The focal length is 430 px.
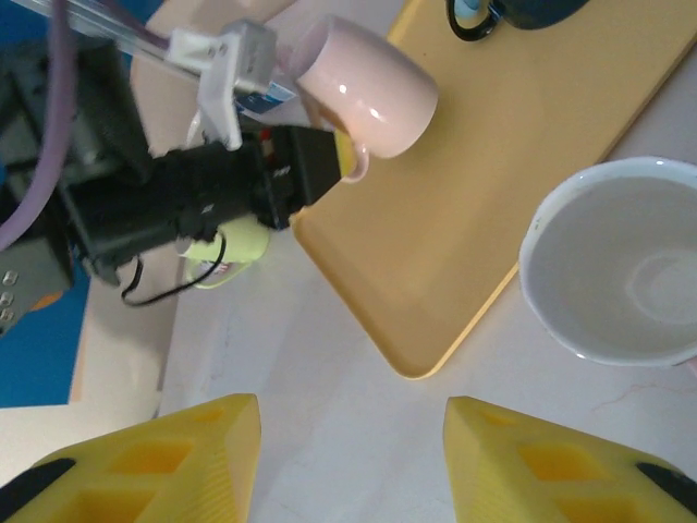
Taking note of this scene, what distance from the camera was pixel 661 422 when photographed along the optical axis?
23.7 centimetres

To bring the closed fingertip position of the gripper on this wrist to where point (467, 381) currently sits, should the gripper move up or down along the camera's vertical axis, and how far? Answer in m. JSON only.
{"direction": "down", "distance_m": 0.059}

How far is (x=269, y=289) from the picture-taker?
0.550 meters

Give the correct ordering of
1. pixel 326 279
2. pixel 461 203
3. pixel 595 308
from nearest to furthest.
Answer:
pixel 595 308
pixel 461 203
pixel 326 279

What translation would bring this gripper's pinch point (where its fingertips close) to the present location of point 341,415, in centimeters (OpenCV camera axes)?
(-0.6, 11.8, 32.5)

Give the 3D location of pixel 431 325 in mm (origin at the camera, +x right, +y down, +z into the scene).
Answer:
(71, 53, 356)

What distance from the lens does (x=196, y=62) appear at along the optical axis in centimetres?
27.6

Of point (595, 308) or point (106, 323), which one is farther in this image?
point (106, 323)

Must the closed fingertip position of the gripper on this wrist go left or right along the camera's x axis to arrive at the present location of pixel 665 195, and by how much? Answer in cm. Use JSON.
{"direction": "right", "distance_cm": 13.7}

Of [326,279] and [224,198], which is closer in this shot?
[224,198]

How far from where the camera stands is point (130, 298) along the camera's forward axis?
778 mm

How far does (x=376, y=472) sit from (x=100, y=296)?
596 mm

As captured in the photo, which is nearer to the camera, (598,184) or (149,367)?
(598,184)

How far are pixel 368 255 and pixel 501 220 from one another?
5.55 inches

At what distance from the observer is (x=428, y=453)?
34.2 centimetres

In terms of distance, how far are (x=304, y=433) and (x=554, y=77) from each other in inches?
15.83

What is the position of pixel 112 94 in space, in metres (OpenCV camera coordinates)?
(-0.117, -0.084, 0.213)

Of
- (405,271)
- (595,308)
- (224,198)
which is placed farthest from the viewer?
(405,271)

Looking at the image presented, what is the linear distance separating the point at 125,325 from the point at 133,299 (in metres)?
0.049

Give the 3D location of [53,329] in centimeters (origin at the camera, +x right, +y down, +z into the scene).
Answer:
(-47.9, 11.1, 69.4)

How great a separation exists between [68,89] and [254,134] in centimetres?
10.4

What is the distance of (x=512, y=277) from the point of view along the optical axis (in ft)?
1.024

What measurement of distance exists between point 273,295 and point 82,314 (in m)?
0.404

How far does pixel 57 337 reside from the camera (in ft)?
2.286

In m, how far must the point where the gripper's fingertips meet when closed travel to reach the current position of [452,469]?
0.023

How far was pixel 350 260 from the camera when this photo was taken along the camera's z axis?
1.458ft

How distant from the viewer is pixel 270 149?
275 millimetres
